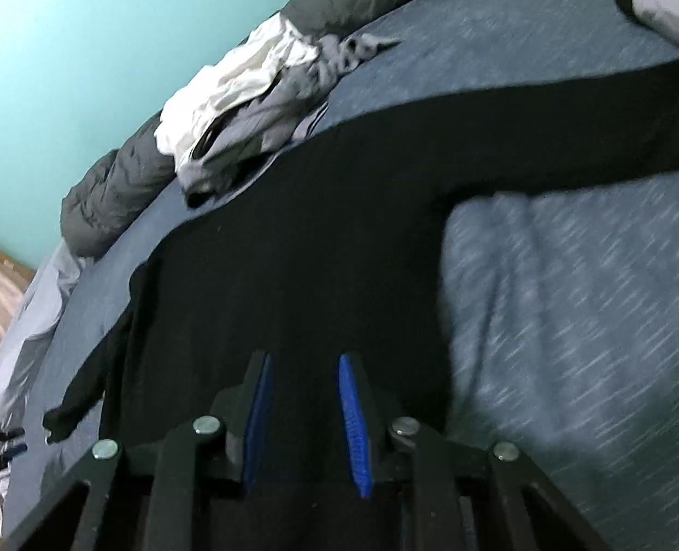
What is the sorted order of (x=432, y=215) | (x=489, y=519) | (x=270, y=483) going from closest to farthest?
(x=489, y=519) < (x=270, y=483) < (x=432, y=215)

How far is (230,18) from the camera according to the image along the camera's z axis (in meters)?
0.845

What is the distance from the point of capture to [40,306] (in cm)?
96.7

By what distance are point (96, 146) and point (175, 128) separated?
2.503ft

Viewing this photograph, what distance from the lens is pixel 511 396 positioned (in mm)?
140

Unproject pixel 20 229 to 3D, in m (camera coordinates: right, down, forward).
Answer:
(-1.763, -0.269, 1.224)

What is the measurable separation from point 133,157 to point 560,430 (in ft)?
3.517

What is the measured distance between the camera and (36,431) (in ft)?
1.677

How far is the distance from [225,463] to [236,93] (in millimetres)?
571

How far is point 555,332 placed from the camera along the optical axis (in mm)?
141

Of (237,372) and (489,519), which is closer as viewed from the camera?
(489,519)

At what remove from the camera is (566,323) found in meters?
0.140

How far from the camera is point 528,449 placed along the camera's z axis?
0.390 feet

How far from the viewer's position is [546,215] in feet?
0.582

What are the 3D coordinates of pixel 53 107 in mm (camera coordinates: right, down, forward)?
(-1172, -721, 885)

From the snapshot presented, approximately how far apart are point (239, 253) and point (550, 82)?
0.361 meters

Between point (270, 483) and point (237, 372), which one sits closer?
point (270, 483)

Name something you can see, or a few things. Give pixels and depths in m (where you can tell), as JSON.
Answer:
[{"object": "black sweater", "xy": [306, 241], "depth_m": 0.278}, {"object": "pale lilac cloth", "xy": [678, 6]}]
